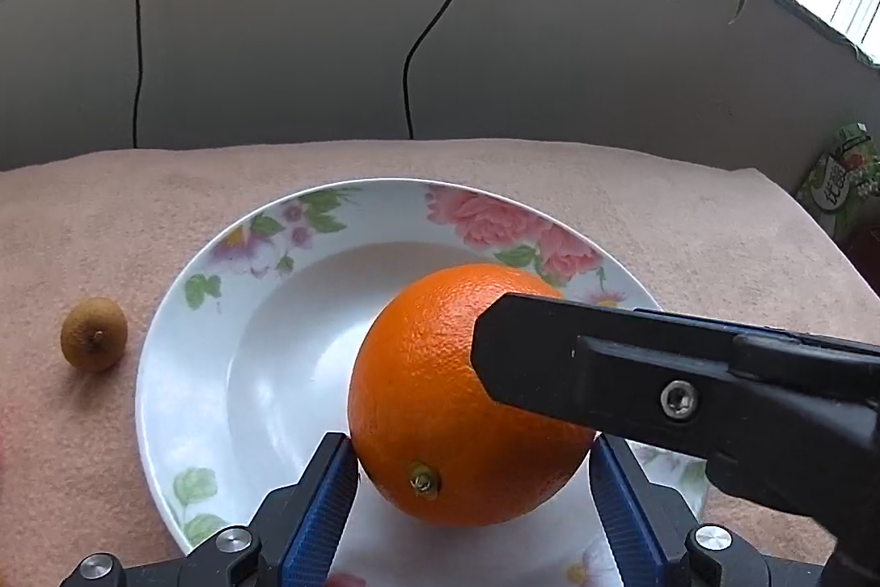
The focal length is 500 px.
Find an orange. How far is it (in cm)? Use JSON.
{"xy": [454, 456], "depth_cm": 9.5}
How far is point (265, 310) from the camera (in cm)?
15.8
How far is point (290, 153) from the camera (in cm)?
25.3
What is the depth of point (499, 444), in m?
0.095
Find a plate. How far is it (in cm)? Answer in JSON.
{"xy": [257, 332], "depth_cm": 15.3}
